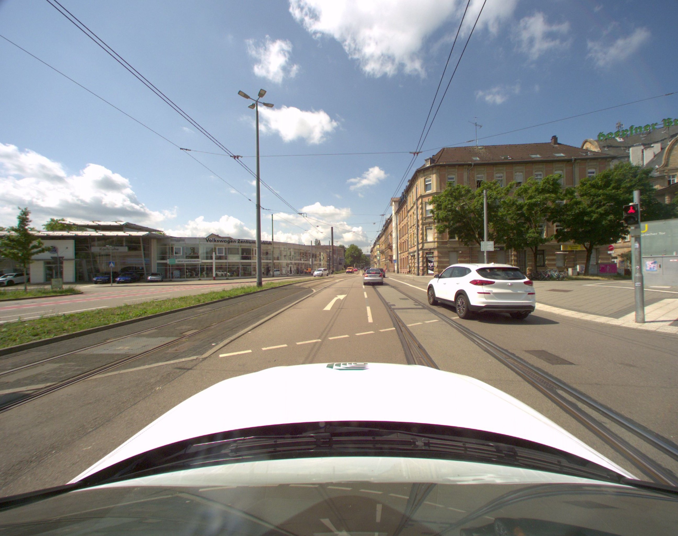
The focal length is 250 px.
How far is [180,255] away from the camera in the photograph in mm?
42714

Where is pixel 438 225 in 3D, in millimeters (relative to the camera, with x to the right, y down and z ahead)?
(10781, -4587, 29038)

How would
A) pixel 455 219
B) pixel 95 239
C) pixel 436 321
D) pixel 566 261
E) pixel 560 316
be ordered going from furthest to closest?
pixel 95 239, pixel 566 261, pixel 455 219, pixel 560 316, pixel 436 321

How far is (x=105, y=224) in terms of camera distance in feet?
144

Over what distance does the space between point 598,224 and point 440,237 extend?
612 inches

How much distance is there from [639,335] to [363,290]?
518 inches

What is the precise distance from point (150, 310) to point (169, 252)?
3962cm

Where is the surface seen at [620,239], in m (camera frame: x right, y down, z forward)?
(27.92, -2.71, 25.56)

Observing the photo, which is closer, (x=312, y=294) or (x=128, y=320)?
(x=128, y=320)

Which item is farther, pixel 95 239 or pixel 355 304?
pixel 95 239

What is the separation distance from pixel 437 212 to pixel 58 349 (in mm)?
31203

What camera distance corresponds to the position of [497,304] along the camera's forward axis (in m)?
6.44

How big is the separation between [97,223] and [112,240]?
12.4m

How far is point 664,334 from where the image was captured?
5773 millimetres

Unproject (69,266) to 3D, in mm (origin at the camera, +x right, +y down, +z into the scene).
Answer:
(-40082, -60, 37023)

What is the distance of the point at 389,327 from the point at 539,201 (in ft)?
88.0

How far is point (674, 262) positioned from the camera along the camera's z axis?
49.5 feet

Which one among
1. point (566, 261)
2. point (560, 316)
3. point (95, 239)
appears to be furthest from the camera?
point (95, 239)

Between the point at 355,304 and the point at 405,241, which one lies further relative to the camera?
the point at 405,241

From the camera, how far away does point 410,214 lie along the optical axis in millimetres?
45741

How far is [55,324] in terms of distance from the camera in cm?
715

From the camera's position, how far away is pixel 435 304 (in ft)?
31.8

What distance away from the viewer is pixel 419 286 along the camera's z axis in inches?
807
